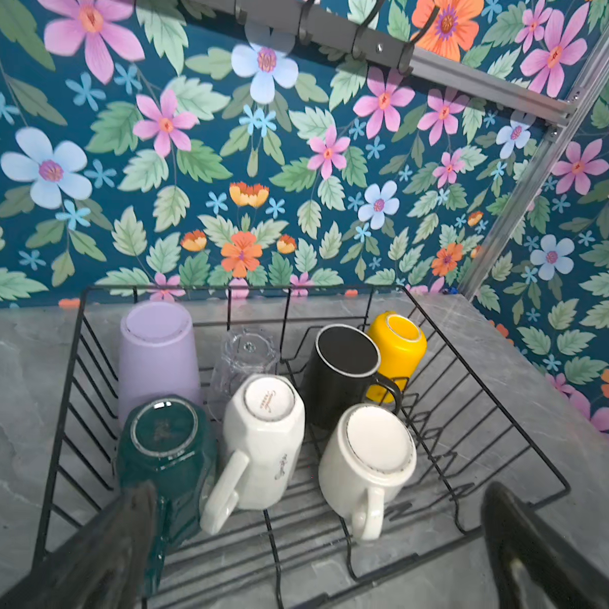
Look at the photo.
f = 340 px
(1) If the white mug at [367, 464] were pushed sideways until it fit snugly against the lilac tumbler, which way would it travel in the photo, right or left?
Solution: left
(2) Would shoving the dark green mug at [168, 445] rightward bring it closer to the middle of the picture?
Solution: yes
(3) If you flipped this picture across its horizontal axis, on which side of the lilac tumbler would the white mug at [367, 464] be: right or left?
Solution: right
